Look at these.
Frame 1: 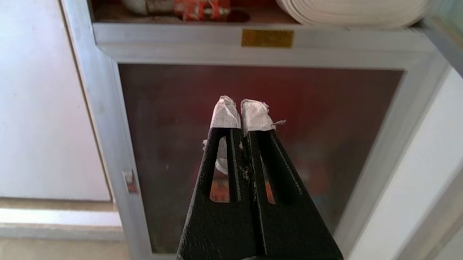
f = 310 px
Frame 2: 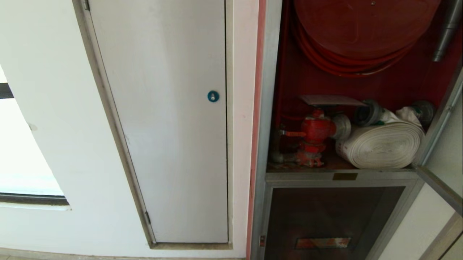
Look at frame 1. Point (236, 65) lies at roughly 56.8 centimetres from the camera.
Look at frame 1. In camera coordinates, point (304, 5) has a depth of 53.5 centimetres.
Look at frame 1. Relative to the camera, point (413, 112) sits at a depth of 64.1 centimetres.
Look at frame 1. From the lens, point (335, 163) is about 74.8 centimetres away.
